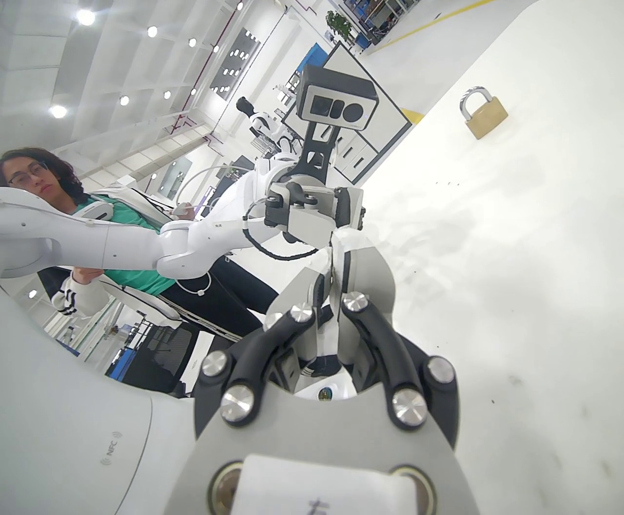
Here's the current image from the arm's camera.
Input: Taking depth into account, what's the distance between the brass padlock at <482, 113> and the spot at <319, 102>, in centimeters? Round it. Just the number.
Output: 24
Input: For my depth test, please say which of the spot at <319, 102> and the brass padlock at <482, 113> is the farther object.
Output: brass padlock at <482, 113>
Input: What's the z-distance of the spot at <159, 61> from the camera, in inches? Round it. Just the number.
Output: 159
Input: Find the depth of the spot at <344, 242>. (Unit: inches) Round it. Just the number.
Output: 4
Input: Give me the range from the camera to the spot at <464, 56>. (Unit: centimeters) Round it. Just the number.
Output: 194
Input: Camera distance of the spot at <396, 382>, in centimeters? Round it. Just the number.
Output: 6
